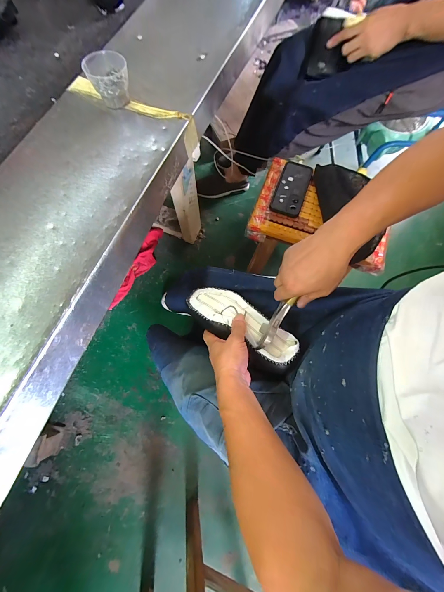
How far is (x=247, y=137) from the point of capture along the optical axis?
903 millimetres

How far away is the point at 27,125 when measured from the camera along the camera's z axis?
42.8 cm

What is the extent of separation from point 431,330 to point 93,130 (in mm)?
540

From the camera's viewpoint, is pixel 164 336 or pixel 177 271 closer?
pixel 164 336

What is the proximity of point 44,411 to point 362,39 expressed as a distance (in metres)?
1.057

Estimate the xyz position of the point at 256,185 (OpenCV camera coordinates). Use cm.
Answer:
(17.5, -56.8, 121.6)

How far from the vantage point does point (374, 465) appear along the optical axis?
0.250 m

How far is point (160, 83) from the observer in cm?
41.4

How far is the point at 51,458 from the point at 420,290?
1.189 m

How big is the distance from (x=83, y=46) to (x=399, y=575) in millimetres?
1040

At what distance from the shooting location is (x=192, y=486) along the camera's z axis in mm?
852

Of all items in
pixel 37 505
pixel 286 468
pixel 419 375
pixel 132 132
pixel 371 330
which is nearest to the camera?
pixel 419 375

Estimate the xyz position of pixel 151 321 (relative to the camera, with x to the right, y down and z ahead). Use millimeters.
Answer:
(-300, 108, 1009)

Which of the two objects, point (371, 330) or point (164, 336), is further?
point (164, 336)

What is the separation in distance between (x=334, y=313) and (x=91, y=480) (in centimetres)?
99.9

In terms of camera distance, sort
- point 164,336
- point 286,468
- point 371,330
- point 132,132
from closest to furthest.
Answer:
point 286,468, point 371,330, point 132,132, point 164,336

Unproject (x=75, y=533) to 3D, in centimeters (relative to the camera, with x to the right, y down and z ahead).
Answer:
(-48.8, 79.0, 78.6)

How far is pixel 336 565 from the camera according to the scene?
19.4 centimetres

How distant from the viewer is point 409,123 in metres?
0.850

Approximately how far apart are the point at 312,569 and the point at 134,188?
17.96 inches

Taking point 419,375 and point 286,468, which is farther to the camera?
point 286,468

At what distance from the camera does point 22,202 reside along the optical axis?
1.116 feet

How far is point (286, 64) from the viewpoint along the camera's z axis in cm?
78.8
